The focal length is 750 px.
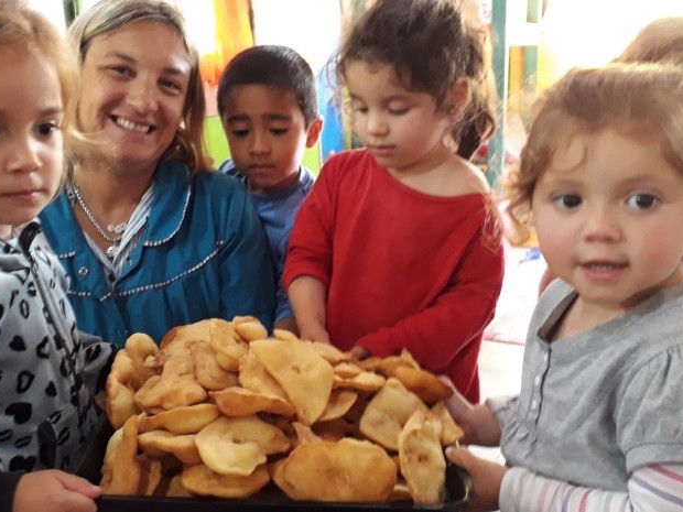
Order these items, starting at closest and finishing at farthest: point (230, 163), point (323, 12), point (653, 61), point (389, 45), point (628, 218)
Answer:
point (628, 218) → point (653, 61) → point (389, 45) → point (230, 163) → point (323, 12)

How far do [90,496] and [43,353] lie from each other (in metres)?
0.23

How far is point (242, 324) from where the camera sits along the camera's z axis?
97 cm

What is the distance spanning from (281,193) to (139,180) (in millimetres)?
292

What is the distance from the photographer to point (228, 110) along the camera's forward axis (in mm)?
1435

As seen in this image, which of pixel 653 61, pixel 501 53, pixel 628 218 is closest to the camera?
pixel 628 218

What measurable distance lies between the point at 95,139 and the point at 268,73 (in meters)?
0.34

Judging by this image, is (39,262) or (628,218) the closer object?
(628,218)

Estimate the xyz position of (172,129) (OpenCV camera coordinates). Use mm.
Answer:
(-308, -231, 1350)

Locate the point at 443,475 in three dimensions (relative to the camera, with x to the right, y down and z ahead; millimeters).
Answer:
(104, 225, 778)

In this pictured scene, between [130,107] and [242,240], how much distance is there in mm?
303

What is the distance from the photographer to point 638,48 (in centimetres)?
98

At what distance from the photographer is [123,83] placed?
129 centimetres

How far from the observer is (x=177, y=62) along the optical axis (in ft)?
4.33

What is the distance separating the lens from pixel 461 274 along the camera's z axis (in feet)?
3.93

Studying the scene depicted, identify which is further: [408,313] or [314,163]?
[314,163]

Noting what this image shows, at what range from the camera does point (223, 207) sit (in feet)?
4.43

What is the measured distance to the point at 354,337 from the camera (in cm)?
127

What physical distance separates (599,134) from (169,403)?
53 cm

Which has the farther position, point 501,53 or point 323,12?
point 323,12

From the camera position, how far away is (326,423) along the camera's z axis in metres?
0.87

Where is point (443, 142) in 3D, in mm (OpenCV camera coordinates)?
(166, -186, 1237)

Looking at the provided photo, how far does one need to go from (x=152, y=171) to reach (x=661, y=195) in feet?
3.05
